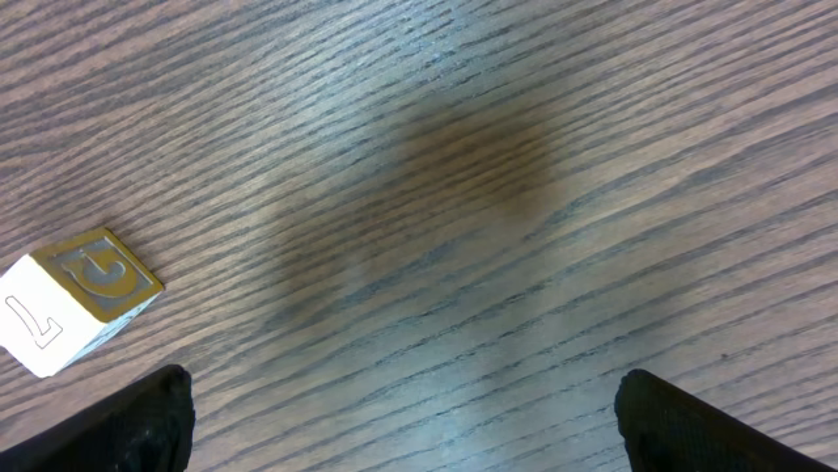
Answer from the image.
to reach the tan-and-white letter cube do the jaws go right? Format: JSON
Answer: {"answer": false}
How much higher or lower than the tool line is the tan-and-white letter cube, as seen by the wrist camera? Use inches. Format: JSON Count up as positive.
Answer: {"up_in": 0.2}
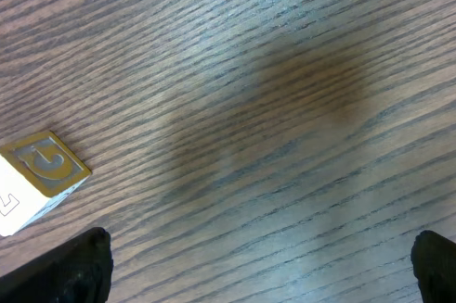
to reach the cube do the jaws go right? Format: JSON
Answer: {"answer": false}
How much higher or lower than the tool line is the cube, as seen by the wrist camera? Use inches. Format: JSON Count up as positive.
Answer: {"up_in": 0.2}
